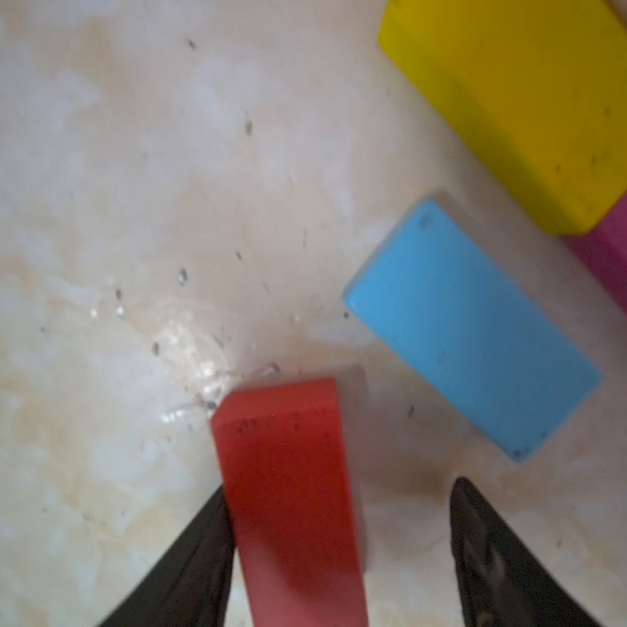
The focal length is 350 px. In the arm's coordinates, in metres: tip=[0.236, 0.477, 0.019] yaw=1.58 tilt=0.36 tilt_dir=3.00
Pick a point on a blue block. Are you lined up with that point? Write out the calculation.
Blue block: at (473, 331)
Going straight down, the gripper lands at: (337, 510)
Error right in the picture ≈ 0.028 m
Error up in the picture ≈ 0.048 m
Picture right, in the arm's axes = (cos(yaw), sin(yaw)) = (cos(1.58), sin(1.58)) = (-0.009, 1.000)
Picture up, in the arm's axes = (-sin(yaw), cos(yaw)) = (-1.000, -0.009)
Move = error right × picture right + error up × picture up = 0.028 × (-0.009, 1.000) + 0.048 × (-1.000, -0.009) = (-0.048, 0.028) m
Goal = tip + move = (0.236, 0.477) + (-0.048, 0.028) = (0.188, 0.505) m
Distance to move = √((-0.048)² + 0.028²) = 0.056 m
Lined up (within 0.02 m)? 0.056 ≥ 0.02, so no
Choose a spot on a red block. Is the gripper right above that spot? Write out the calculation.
Red block: at (291, 489)
Going straight down, the gripper lands at: (337, 510)
Error right in the picture ≈ -0.012 m
Error up in the picture ≈ 0.012 m
Picture right, in the arm's axes = (cos(yaw), sin(yaw)) = (cos(1.58), sin(1.58)) = (-0.009, 1.000)
Picture up, in the arm's axes = (-sin(yaw), cos(yaw)) = (-1.000, -0.009)
Move = error right × picture right + error up × picture up = -0.012 × (-0.009, 1.000) + 0.012 × (-1.000, -0.009) = (-0.012, -0.012) m
Goal = tip + move = (0.236, 0.477) + (-0.012, -0.012) = (0.224, 0.465) m
Distance to move = √((-0.012)² + (-0.012)²) = 0.017 m
Lined up (within 0.02 m)? 0.017 < 0.02, so yes
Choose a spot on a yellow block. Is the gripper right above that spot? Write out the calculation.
Yellow block: at (532, 104)
Going straight down, the gripper lands at: (337, 510)
Error right in the picture ≈ 0.037 m
Error up in the picture ≈ 0.092 m
Picture right, in the arm's axes = (cos(yaw), sin(yaw)) = (cos(1.58), sin(1.58)) = (-0.009, 1.000)
Picture up, in the arm's axes = (-sin(yaw), cos(yaw)) = (-1.000, -0.009)
Move = error right × picture right + error up × picture up = 0.037 × (-0.009, 1.000) + 0.092 × (-1.000, -0.009) = (-0.092, 0.036) m
Goal = tip + move = (0.236, 0.477) + (-0.092, 0.036) = (0.144, 0.513) m
Distance to move = √((-0.092)² + 0.036²) = 0.099 m
Lined up (within 0.02 m)? 0.099 ≥ 0.02, so no
